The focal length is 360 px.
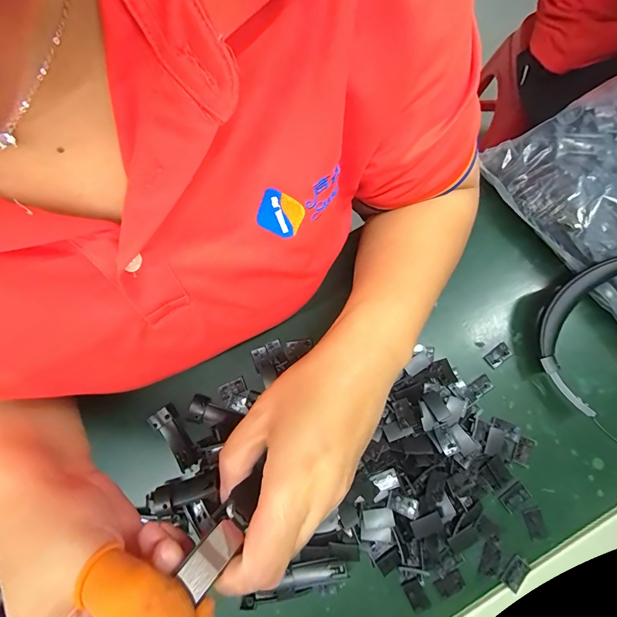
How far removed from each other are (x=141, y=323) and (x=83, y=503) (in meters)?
0.097

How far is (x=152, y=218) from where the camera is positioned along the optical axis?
168 millimetres

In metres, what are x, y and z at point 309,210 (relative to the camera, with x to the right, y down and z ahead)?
(0.001, -0.054, 0.195)

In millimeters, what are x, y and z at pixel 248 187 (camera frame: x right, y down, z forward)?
(-31, -62, 184)

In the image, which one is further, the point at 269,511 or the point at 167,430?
the point at 167,430

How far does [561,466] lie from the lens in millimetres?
329

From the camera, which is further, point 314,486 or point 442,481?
point 442,481

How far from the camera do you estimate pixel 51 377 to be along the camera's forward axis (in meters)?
0.222

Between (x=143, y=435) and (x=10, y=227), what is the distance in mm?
262

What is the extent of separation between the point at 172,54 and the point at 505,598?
1.448ft

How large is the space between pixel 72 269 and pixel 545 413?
0.401m

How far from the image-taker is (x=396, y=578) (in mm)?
311

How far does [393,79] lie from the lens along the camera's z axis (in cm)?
16.6

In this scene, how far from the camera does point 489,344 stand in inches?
14.00

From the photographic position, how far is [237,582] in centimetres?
15.9

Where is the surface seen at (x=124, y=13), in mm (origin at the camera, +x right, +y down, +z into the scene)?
(-63, -101, 122)

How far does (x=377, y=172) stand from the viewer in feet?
0.737

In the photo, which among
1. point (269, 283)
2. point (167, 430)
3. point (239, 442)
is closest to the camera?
point (239, 442)

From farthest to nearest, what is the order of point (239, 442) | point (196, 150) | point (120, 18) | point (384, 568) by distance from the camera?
point (384, 568)
point (239, 442)
point (196, 150)
point (120, 18)

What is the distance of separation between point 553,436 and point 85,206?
0.414m

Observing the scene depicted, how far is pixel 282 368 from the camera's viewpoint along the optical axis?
0.349m

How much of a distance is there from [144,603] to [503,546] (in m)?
0.303

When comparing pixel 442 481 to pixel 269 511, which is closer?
pixel 269 511
